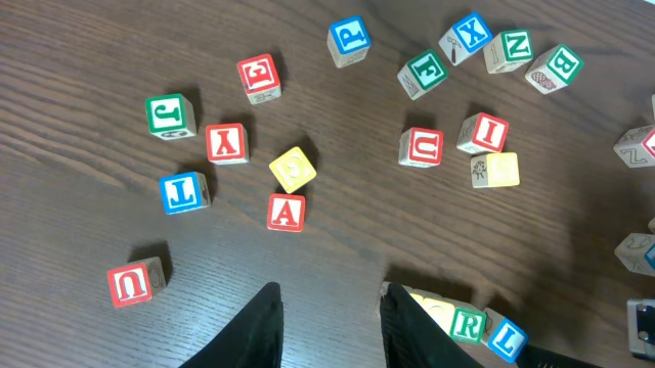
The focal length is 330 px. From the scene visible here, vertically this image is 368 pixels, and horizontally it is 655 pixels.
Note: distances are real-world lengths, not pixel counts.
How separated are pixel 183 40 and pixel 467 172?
11.80 inches

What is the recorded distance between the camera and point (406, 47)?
330 mm

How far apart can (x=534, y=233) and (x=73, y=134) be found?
448 mm

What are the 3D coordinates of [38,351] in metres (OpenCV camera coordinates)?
(-0.250, 0.144, 0.283)

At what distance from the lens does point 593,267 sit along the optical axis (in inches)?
13.31

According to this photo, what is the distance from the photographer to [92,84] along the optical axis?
299mm

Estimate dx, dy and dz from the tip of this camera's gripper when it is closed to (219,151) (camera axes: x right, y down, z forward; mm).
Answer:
(-91, -61, 182)

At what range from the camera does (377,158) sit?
0.321 meters

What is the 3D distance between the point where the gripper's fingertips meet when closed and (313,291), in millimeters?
224

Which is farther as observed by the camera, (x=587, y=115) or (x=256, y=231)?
(x=587, y=115)

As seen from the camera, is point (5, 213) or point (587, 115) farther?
point (587, 115)

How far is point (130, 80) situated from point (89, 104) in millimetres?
42

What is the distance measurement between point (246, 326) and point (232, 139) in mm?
230

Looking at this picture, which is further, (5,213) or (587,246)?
(587,246)

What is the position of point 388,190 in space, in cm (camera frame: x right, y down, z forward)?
(5.6, 0.6, 32.1)

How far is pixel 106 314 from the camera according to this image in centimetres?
29.0

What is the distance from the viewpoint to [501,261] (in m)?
0.328

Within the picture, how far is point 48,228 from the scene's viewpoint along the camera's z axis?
0.947 ft

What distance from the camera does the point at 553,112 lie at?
342 millimetres

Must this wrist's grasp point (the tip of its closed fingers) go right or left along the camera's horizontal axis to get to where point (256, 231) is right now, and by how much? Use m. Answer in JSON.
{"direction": "left", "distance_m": 0.067}

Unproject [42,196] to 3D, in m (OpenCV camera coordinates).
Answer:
(-0.253, 0.011, 0.290)

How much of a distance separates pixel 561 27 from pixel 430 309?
1.057ft

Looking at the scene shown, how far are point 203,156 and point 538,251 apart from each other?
0.341 metres

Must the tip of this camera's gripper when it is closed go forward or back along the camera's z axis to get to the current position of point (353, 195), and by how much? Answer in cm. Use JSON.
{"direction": "forward", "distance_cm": 22.2}

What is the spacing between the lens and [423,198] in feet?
1.061
